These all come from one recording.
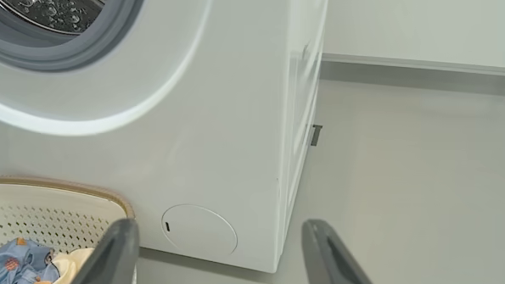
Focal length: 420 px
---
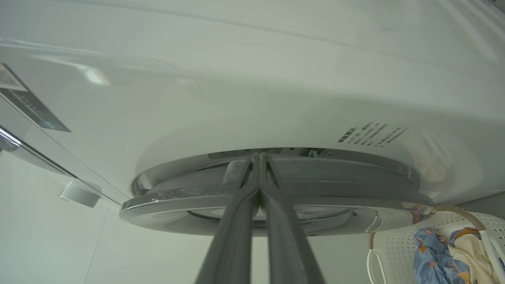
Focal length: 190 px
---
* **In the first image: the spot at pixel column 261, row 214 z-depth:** 51.0 centimeters
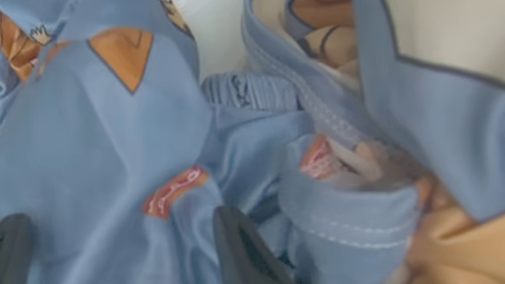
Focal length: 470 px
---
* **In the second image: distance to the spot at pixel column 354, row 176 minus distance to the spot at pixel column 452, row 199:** -14.1 centimeters
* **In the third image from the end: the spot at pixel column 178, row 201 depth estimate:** 52.5 centimeters
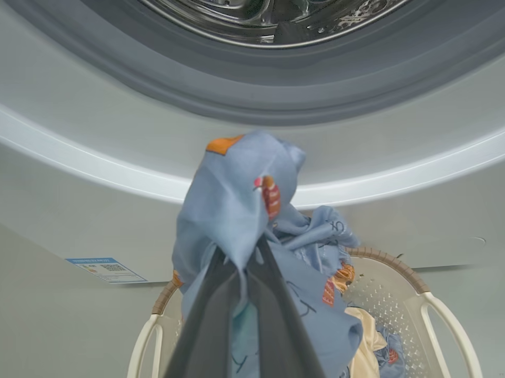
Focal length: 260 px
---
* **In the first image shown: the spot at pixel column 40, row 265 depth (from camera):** 53.2 centimeters
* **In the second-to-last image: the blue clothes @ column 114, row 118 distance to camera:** 9.1 centimeters
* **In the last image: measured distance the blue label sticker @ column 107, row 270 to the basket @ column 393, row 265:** 34.0 centimeters
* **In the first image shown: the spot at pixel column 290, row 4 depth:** 38.3 centimeters
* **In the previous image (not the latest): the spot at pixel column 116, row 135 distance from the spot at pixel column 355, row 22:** 5.6 centimeters
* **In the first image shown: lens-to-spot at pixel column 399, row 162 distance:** 85.3 centimeters
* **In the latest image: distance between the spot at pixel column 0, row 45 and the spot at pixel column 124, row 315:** 38.1 centimeters
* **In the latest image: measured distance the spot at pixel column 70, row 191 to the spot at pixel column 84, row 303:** 30.7 centimeters
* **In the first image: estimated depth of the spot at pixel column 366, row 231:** 68.9 centimeters
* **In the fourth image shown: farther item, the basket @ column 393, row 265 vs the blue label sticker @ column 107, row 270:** the blue label sticker
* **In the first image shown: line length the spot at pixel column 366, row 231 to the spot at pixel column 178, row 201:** 33.1 centimeters
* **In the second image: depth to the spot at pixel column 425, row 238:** 43.4 centimeters
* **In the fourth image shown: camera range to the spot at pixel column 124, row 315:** 37.8 centimeters
